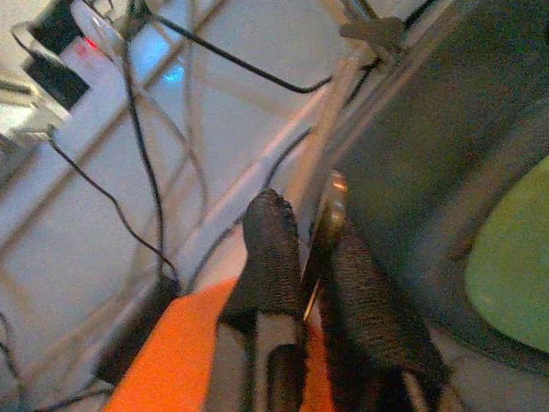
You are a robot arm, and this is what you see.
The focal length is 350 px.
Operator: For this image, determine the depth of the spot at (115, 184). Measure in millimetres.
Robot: 420
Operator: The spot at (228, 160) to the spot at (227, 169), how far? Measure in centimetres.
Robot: 1.1
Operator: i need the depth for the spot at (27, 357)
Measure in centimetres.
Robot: 45.1
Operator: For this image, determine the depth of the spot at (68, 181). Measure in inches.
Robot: 16.2
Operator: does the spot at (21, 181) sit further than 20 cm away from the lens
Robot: Yes
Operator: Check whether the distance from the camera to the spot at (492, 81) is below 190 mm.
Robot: No
